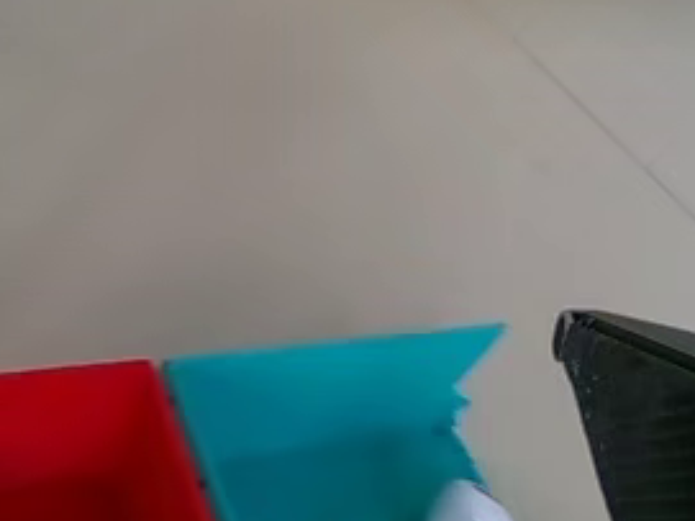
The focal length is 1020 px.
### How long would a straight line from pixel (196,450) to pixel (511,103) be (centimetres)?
Roughly 24.9 centimetres in a straight line.

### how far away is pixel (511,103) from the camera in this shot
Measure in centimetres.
Approximately 40.1 centimetres.

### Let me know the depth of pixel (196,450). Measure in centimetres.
It's about 18.9 centimetres away.

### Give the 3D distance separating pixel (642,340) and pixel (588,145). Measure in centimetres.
That's roughly 30.9 centimetres.

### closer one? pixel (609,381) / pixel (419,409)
That would be pixel (609,381).

